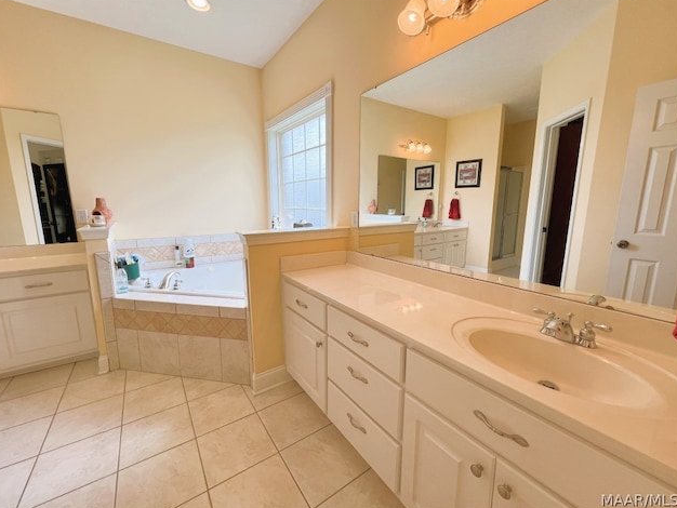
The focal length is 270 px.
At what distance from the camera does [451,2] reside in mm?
1100

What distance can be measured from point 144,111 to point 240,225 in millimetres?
1324

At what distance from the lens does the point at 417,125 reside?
4.88 feet

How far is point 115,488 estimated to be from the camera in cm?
119

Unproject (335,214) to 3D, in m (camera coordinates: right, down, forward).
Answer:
(-0.02, -0.31, 2.10)

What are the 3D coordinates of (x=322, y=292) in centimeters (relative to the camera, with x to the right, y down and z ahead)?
(-8, 19, 136)

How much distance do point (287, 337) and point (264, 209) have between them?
73.3 inches

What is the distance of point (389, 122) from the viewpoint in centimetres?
163

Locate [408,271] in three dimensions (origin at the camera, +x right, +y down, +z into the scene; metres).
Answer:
(0.39, 0.10, 1.54)

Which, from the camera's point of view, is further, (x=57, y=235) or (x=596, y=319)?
(x=57, y=235)

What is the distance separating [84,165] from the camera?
7.45ft

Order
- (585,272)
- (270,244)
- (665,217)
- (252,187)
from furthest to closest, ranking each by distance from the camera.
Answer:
(252,187), (270,244), (585,272), (665,217)

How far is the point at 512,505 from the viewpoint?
69 cm

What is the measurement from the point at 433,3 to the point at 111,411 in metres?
2.69

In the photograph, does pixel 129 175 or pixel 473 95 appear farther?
pixel 129 175

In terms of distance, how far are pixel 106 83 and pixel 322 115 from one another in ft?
6.04

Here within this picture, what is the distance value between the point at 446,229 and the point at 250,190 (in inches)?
92.3

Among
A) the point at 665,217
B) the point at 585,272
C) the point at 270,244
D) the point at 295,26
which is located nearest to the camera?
the point at 665,217

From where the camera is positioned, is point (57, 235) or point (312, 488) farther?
point (57, 235)

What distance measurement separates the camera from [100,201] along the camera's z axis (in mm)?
2201

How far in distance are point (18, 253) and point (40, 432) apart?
143cm

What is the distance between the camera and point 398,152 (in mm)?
1624

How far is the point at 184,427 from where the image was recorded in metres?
1.52
